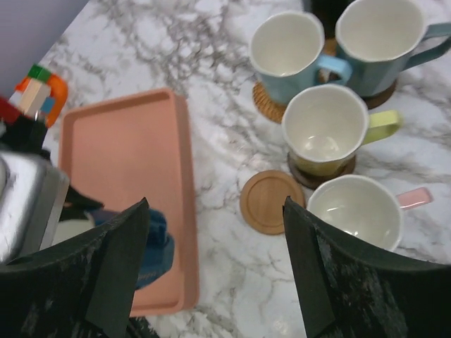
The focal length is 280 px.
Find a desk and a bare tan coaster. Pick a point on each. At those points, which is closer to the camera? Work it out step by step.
Desk: pixel (211, 84), depth ≈ 46.2 cm
Bare tan coaster: pixel (266, 201), depth ≈ 38.9 cm
Compare the depths: 38.9 < 46.2
Closer to the camera: bare tan coaster
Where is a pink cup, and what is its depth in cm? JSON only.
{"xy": [356, 211], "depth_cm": 32.5}
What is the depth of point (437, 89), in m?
0.362
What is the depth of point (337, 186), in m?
0.273
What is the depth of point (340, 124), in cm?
29.8
